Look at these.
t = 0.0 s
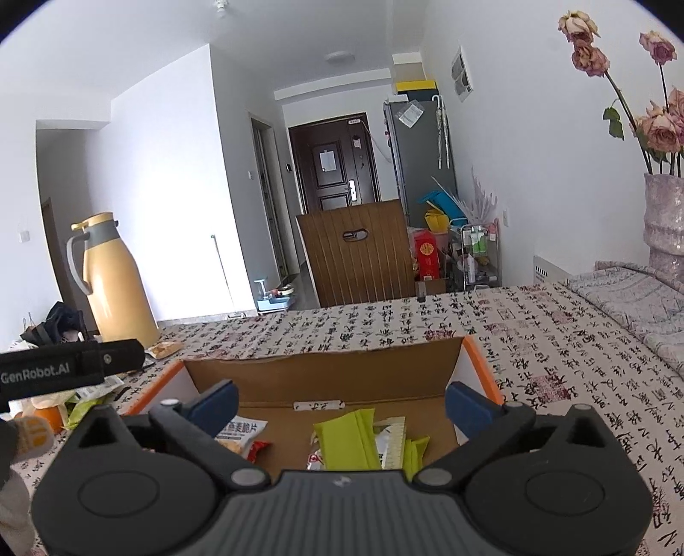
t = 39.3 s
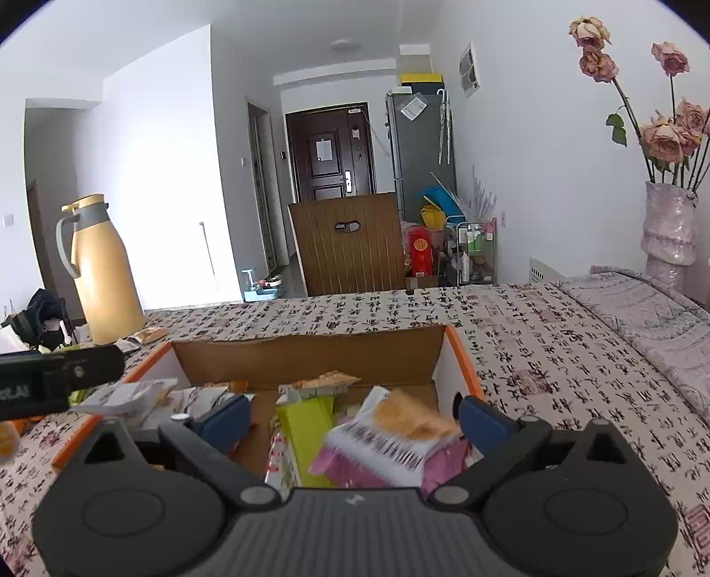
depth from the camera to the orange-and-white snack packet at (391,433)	0.19 meters
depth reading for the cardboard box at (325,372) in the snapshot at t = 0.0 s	0.33 meters
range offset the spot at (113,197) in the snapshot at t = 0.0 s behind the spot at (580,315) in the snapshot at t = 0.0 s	2.16 meters
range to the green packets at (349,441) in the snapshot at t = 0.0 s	0.23 meters
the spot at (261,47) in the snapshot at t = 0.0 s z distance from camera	2.35 meters
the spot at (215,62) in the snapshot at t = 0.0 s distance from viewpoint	2.13 meters
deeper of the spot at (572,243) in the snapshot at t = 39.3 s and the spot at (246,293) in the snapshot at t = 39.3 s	the spot at (246,293) in the snapshot at t = 39.3 s
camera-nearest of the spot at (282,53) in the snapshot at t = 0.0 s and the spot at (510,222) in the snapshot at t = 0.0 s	the spot at (510,222) in the snapshot at t = 0.0 s
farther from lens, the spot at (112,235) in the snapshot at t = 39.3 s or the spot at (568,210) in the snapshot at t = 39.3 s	the spot at (568,210) in the snapshot at t = 39.3 s
